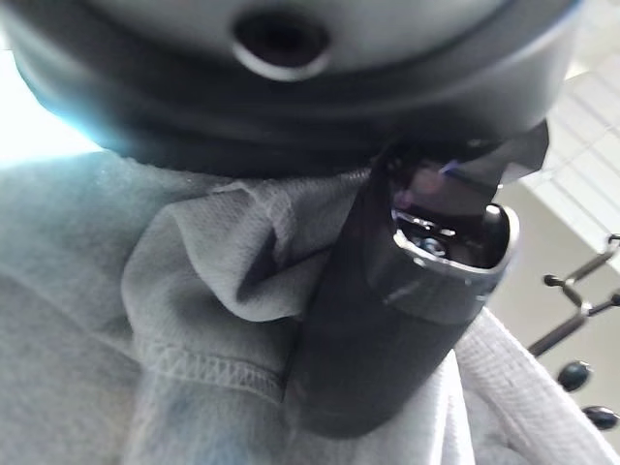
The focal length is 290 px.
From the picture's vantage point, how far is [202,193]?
66 mm

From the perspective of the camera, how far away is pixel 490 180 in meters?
0.065

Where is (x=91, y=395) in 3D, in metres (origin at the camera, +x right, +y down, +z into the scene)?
(-0.061, 0.040, 0.076)

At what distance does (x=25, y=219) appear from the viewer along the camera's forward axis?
7.8 centimetres

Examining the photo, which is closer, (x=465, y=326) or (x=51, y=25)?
(x=51, y=25)

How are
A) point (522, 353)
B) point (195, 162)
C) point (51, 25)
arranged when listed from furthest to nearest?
point (522, 353) → point (195, 162) → point (51, 25)

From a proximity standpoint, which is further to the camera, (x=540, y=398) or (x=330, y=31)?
(x=540, y=398)

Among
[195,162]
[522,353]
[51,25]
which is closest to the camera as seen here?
[51,25]

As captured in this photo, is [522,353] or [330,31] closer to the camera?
[330,31]

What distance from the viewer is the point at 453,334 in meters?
0.067

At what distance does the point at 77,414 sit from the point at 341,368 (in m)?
0.068

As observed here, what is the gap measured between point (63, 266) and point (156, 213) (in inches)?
1.35

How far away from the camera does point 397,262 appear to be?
0.057 metres

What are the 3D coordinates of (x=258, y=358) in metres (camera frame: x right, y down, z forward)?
(-0.017, 0.029, 0.075)

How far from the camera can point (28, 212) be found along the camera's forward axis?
3.07 inches

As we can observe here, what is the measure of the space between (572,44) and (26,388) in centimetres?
13.7

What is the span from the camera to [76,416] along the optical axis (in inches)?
2.92

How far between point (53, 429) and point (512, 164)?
12.6 centimetres

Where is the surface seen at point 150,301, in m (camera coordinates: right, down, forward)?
(-0.043, 0.014, 0.072)

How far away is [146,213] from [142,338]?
0.104ft

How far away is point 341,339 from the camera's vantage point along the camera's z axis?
6.9 cm

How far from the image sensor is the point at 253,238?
0.211ft

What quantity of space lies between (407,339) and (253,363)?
0.038 metres
